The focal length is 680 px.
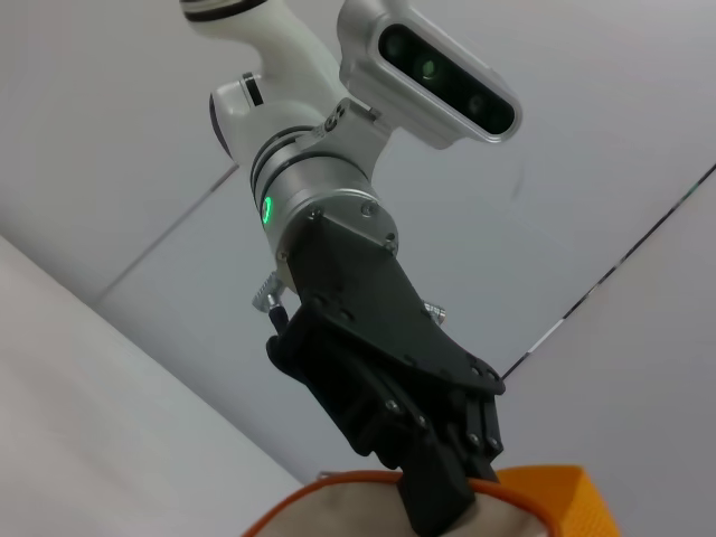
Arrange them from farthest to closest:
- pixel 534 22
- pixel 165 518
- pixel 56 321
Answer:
pixel 534 22 → pixel 56 321 → pixel 165 518

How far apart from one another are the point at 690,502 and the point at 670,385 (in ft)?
0.42

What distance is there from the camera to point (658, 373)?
72.8cm

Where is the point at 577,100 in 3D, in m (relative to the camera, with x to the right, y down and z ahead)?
(0.230, -0.185, 0.740)

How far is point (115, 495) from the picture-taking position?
0.45 meters

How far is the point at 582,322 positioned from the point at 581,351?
1.50 inches

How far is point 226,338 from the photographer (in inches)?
28.51

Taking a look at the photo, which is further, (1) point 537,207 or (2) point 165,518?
(1) point 537,207

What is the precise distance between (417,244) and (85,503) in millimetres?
432

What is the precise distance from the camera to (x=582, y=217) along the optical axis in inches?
30.40

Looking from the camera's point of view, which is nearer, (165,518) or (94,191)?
(165,518)

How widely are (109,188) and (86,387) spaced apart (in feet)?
0.73

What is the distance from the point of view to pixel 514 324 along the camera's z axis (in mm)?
786

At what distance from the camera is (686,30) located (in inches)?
29.12

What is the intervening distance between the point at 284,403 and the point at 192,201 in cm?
24.2

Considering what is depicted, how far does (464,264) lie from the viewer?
0.76 m

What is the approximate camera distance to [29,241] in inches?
26.01

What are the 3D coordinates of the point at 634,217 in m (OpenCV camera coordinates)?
(0.309, -0.060, 0.783)

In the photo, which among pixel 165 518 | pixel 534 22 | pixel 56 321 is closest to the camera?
pixel 165 518

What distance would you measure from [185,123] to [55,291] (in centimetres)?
20.0

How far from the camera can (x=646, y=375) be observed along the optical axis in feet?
2.40

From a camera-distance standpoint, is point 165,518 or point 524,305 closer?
point 165,518

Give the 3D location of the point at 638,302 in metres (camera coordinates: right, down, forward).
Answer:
(0.298, 0.036, 0.748)
